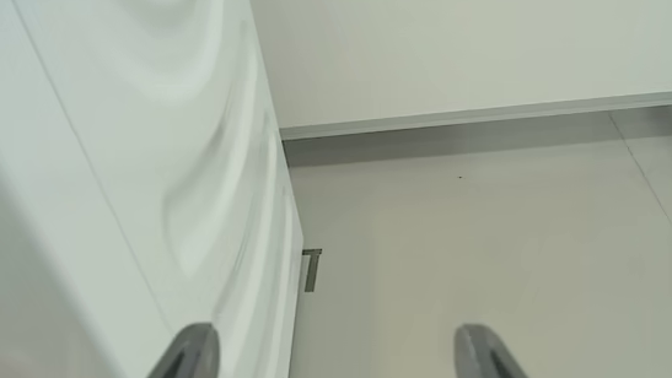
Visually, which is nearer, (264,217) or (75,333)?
(75,333)

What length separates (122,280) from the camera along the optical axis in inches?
10.85

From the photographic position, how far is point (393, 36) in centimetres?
82.9

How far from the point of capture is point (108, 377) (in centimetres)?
26.1

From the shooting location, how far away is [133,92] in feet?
1.074

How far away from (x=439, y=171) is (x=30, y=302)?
0.755 metres

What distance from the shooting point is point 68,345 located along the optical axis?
0.250m

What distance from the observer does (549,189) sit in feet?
2.815

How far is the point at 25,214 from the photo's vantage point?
0.216 m

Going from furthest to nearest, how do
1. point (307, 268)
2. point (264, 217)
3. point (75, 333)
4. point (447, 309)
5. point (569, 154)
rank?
point (569, 154)
point (307, 268)
point (447, 309)
point (264, 217)
point (75, 333)

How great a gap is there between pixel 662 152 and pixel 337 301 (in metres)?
0.521

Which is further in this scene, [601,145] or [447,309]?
[601,145]

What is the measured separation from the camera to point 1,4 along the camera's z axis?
8.78 inches

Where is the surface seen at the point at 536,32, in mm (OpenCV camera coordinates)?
(246, -190, 827)

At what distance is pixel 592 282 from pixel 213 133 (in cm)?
47.3

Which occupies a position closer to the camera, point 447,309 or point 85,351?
point 85,351

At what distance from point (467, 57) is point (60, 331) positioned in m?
0.699

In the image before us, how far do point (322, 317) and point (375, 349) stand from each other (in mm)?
83

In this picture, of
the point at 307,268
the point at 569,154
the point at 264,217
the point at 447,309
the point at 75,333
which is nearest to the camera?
the point at 75,333

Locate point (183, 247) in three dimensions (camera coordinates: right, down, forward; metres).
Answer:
(-0.094, 0.034, 0.362)

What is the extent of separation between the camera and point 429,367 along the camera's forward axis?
0.619 meters

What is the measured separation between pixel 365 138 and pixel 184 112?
2.192ft

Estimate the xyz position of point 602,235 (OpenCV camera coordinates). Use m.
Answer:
(0.325, 0.057, 0.764)
